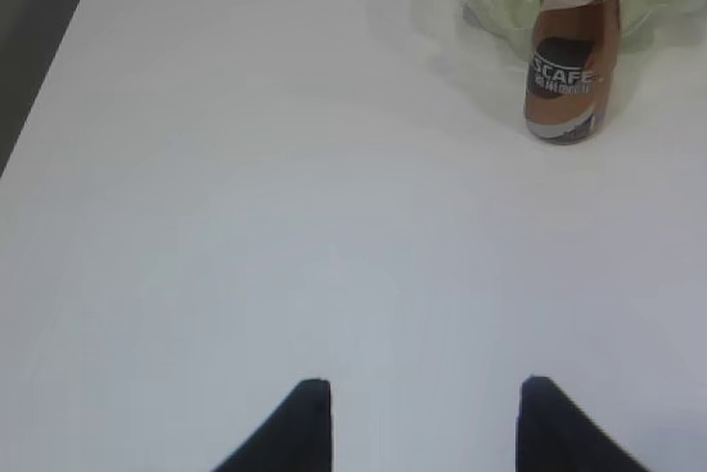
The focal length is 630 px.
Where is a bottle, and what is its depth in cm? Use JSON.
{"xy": [579, 21], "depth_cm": 39.0}
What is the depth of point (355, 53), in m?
0.55
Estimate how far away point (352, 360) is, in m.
0.37
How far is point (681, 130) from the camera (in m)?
0.47
